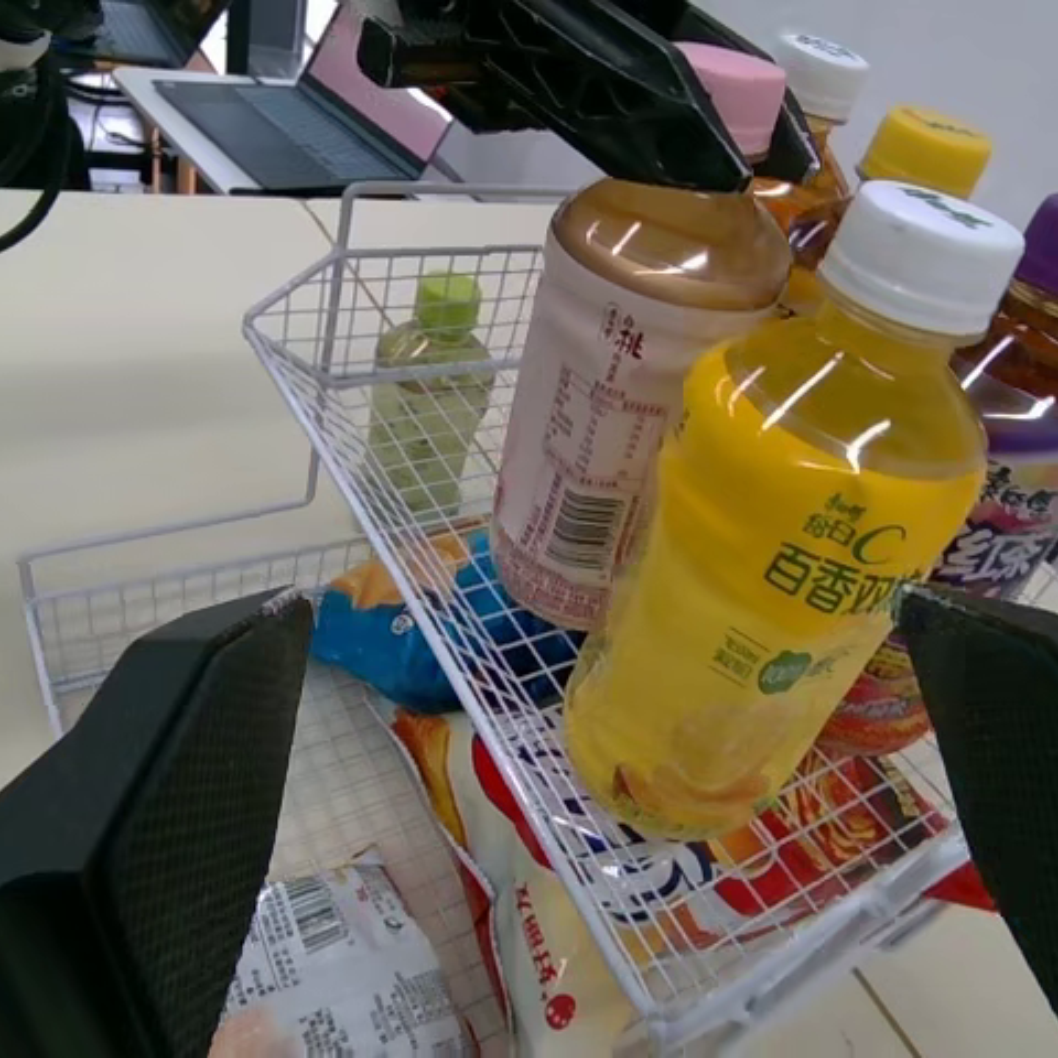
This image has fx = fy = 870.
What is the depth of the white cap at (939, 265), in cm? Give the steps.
Real size: about 3.0 cm
Opposite edges: (842, 220), (1001, 295)
Apparent size = sqrt((1001 - 842)^2 + (295 - 220)^2) = 176 px
Depth = focal length * real size / apparent size = 870 * 3.0 / 176 = 14.8 cm
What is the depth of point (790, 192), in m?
0.26
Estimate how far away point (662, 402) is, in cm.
21.3
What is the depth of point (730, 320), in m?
0.20
